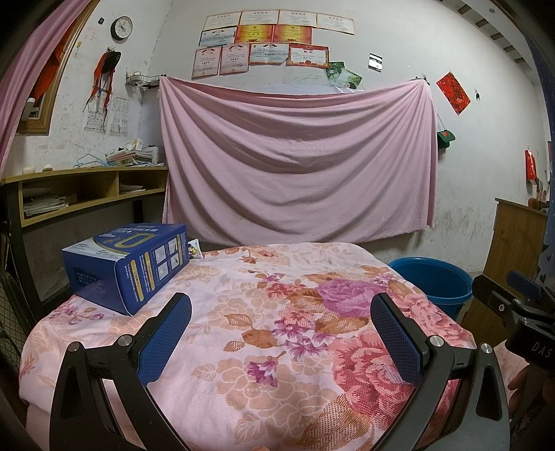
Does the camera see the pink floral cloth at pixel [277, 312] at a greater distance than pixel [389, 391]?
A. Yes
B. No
A.
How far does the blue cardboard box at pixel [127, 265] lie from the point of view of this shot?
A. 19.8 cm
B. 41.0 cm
A.
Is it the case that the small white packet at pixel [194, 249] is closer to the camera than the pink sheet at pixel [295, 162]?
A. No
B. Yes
B.
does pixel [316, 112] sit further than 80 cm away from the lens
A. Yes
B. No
A.
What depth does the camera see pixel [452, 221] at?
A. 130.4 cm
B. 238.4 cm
A.
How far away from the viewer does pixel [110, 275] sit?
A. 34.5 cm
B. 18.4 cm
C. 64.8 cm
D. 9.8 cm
B.
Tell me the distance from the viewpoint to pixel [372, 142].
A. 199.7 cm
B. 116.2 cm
B.
